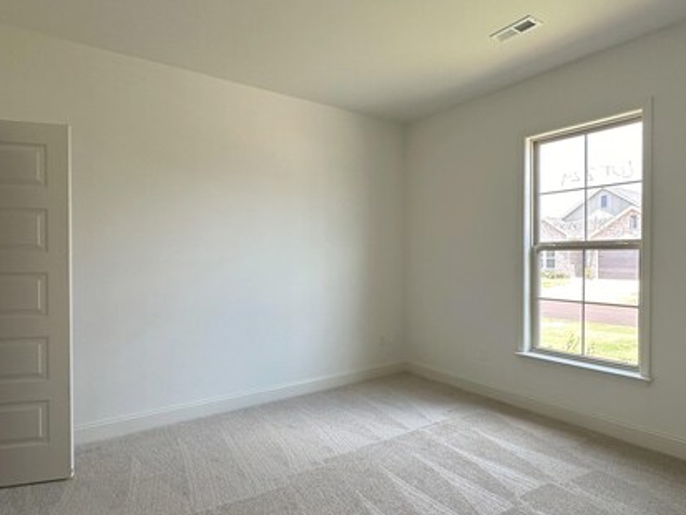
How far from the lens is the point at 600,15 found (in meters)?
2.54

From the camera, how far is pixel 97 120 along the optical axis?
326 cm

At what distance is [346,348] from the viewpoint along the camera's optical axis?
4411 millimetres

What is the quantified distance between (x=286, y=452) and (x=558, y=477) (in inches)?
66.8

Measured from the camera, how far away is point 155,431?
3.35 m

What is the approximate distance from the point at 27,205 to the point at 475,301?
3.38m

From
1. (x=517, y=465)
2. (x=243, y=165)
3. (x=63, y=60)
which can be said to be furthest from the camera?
(x=243, y=165)

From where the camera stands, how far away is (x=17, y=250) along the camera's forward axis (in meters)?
2.63

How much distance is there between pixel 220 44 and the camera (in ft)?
10.2

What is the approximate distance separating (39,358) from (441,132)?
12.2 feet

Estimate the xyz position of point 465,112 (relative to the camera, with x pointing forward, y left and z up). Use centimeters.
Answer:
(408, -119, 138)

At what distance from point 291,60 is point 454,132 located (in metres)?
1.74

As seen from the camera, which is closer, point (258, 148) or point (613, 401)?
point (613, 401)

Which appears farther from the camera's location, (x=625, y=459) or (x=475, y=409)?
(x=475, y=409)

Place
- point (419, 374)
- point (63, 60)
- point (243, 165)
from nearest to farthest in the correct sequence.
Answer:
point (63, 60) → point (243, 165) → point (419, 374)

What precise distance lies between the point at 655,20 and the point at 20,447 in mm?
4548

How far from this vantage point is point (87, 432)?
10.4 feet

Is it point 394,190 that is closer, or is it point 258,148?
point 258,148

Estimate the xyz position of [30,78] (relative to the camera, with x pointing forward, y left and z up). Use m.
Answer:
(3.07, 2.03, 1.17)

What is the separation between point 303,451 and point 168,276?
1673mm

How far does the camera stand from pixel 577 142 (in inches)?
128

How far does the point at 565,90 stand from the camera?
3215mm

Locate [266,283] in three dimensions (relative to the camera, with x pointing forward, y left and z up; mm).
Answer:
(3965, 656, -233)
